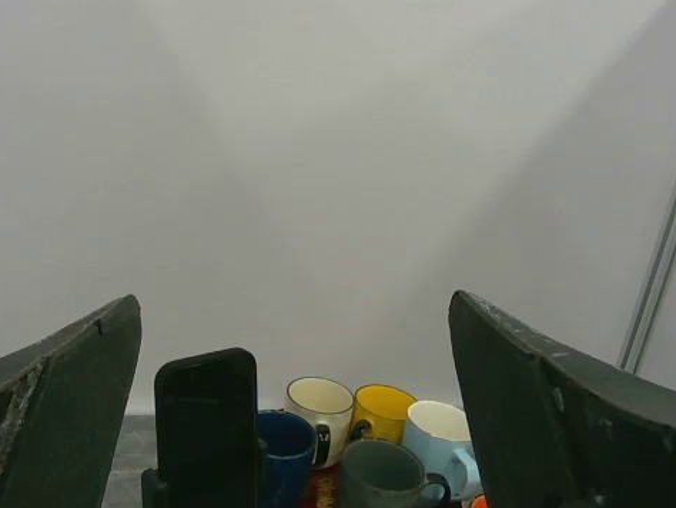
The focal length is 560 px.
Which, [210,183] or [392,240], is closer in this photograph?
[210,183]

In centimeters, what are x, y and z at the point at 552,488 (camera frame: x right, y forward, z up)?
(3.5, 9.3, -3.8)

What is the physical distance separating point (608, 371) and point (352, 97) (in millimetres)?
705

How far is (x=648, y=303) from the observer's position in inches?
40.69

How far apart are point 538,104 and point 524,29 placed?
11.4 cm

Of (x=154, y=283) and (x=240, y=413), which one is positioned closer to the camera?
(x=240, y=413)

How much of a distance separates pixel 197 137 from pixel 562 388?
0.677m

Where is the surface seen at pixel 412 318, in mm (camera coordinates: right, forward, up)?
(117, 898, -102)

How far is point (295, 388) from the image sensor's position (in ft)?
2.381

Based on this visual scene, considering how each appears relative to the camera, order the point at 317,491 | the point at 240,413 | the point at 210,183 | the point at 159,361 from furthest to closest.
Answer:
the point at 159,361 → the point at 210,183 → the point at 317,491 → the point at 240,413

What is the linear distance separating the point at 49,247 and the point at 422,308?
0.552 meters

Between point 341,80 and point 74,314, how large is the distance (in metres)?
0.473

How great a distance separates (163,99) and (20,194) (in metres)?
0.211

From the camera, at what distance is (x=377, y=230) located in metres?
0.832

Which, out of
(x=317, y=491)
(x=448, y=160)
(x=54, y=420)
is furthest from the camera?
(x=448, y=160)

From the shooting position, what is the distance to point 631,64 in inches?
35.27

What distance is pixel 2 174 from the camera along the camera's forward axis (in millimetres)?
643

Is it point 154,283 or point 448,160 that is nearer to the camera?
point 154,283

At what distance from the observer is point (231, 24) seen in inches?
26.82

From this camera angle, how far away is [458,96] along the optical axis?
32.01 inches

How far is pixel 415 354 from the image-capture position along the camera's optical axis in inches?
36.23

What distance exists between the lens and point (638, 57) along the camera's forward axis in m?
0.896

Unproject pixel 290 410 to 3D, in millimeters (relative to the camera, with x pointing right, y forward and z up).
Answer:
(-60, 699, -194)
